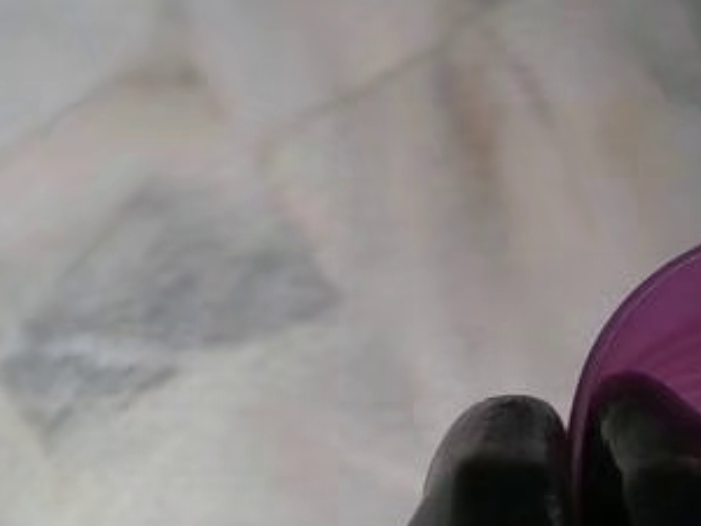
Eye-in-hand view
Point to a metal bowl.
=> I can't spot any metal bowl.
